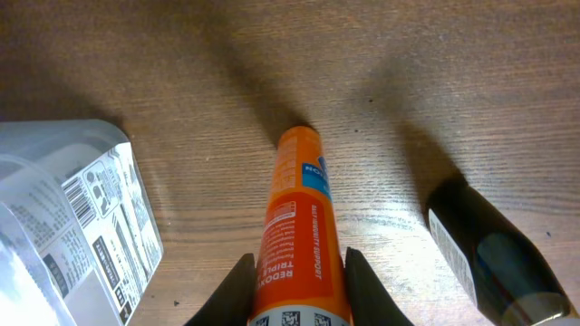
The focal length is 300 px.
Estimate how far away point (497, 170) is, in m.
0.19
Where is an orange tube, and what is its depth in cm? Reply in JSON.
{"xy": [301, 292], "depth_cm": 6.9}
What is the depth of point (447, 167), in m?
0.19
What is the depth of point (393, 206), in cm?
20.1
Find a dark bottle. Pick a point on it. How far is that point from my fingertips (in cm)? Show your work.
Where the fingertips would meet: pixel (286, 269), depth ≈ 9.5 cm
Dark bottle: pixel (498, 263), depth ≈ 13.4 cm
Forward = object depth − fingertip depth = 13.4 − 9.5 = 3.9 cm
Right of the fingertips ≈ 9.8 cm
Down from the fingertips ≈ 1.2 cm
Total distance = √(forward² + right² + down²) = √(3.9² + 9.8² + 1.2²) = 10.6 cm
